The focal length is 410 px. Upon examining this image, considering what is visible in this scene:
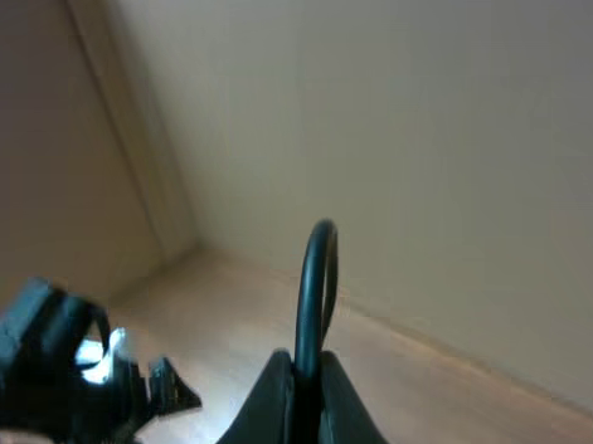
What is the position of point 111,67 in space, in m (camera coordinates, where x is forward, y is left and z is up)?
(0.832, 0.376, 0.315)

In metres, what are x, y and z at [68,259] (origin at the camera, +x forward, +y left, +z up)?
(0.865, 0.479, -0.079)

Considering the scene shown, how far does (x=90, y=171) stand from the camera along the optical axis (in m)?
0.851

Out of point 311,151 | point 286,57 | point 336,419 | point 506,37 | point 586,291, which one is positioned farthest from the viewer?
point 311,151

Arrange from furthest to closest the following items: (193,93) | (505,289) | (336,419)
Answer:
1. (193,93)
2. (505,289)
3. (336,419)

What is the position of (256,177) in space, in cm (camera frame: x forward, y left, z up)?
(81.8, 8.0, 8.8)

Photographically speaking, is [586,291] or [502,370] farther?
[502,370]

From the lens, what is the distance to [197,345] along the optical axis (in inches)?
31.88

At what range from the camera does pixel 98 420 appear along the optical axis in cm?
38.6

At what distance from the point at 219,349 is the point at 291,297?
0.185 m

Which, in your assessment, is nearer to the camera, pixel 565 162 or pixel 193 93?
pixel 565 162

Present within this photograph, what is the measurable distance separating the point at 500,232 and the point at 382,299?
0.927 ft

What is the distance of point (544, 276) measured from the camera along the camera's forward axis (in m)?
0.521

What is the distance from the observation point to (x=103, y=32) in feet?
2.631

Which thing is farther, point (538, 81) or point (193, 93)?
point (193, 93)

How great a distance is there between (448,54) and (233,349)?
0.619 meters

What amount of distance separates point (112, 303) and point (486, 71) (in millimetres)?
887

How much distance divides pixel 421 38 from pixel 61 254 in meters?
0.790

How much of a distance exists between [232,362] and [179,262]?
0.376 meters

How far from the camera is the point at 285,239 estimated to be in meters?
0.860

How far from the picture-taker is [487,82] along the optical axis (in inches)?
17.62

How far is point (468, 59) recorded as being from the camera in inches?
17.68

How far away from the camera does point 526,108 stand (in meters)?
0.436
